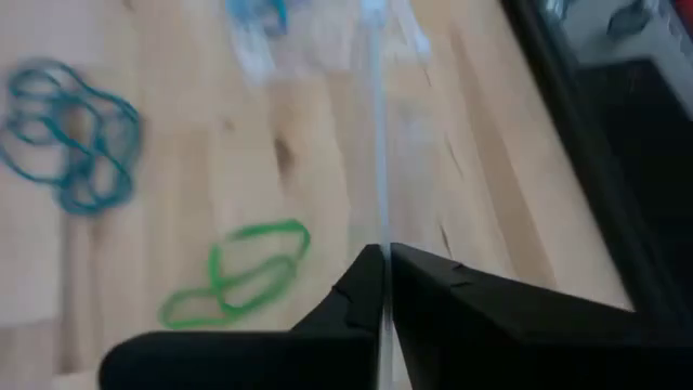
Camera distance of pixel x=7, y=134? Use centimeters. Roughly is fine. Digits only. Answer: 22
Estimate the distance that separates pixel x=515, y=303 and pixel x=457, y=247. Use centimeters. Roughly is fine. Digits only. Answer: 19
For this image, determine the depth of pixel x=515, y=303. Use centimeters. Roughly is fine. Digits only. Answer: 6
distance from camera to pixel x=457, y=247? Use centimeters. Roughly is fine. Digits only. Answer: 24
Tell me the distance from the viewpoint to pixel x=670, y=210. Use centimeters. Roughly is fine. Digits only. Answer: 46
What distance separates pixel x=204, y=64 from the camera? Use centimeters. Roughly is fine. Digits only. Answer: 26
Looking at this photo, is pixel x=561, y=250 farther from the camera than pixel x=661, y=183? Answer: no
